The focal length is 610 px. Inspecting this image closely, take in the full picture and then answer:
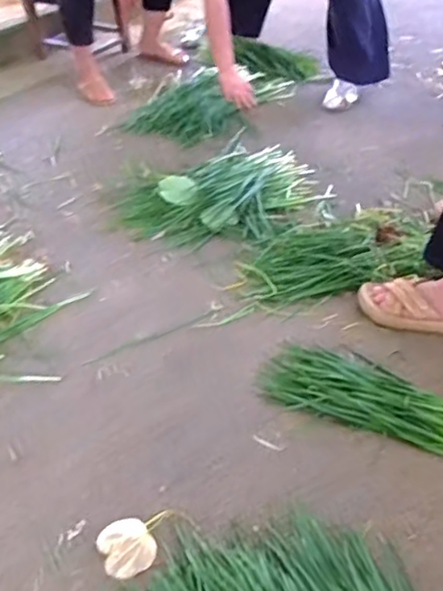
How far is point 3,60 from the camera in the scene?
2319 millimetres

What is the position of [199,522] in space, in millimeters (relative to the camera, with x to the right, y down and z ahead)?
(-34, 349, 969)

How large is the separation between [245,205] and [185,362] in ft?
1.683

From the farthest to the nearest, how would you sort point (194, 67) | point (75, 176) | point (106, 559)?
point (194, 67), point (75, 176), point (106, 559)

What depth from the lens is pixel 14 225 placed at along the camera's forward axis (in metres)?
1.530

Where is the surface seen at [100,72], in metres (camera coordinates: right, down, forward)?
(-0.426, -0.781, 2.109)

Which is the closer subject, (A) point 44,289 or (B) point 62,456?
(B) point 62,456

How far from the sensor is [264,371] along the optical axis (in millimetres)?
1172

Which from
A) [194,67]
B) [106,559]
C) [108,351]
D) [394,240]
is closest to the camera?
[106,559]

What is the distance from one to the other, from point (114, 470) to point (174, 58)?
68.71 inches

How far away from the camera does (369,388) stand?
3.615ft

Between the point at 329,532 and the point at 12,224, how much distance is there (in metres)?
1.051

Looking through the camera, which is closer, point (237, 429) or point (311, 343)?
point (237, 429)

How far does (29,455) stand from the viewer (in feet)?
3.439

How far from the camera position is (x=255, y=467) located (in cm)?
103.6

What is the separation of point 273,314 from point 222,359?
15.9 cm

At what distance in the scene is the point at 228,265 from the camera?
141.6cm

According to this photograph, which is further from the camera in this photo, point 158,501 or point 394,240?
point 394,240

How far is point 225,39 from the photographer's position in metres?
1.988

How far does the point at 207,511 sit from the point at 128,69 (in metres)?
1.718

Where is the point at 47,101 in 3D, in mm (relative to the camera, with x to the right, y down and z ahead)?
(-605, -677, 2102)

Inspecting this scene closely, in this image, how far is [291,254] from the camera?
4.551ft

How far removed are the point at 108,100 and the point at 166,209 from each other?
2.396 ft
